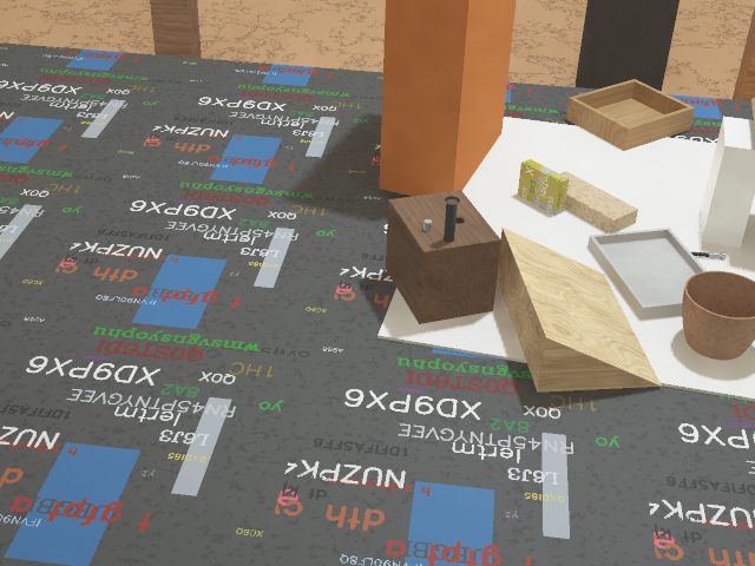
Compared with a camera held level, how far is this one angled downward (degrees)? 34 deg
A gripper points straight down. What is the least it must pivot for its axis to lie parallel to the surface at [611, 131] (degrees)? 0 deg
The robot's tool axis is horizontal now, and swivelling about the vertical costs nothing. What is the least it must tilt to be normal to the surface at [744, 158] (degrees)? 0 deg
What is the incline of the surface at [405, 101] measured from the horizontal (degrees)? 90 deg
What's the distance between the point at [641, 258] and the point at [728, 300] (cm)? 10 centimeters
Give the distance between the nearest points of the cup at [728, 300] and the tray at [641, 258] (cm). 1 centimeter
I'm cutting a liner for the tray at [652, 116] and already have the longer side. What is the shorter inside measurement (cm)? 8 centimeters
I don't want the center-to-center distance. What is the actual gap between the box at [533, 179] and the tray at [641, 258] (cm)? 6 centimeters
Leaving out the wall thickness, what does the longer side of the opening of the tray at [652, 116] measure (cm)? 9 centimeters
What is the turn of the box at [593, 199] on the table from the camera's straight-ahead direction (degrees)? 40 deg
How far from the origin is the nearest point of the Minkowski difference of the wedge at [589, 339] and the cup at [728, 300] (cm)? 4 centimeters
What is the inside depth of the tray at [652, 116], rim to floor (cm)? 2 centimeters
